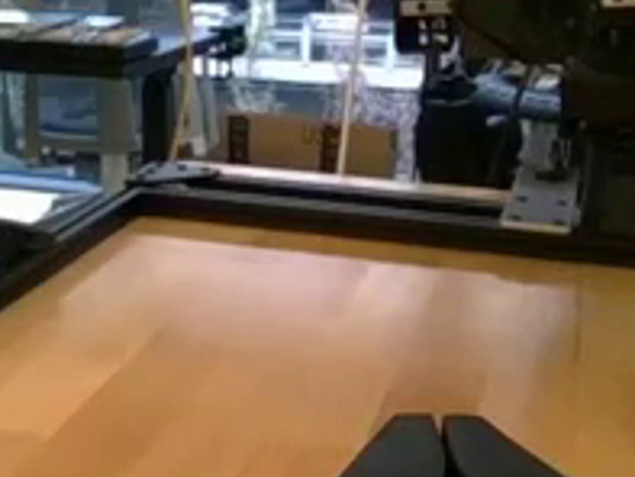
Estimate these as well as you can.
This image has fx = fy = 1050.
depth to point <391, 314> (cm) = 65.9
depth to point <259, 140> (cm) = 370.3
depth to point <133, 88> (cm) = 257.4
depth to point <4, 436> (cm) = 49.4
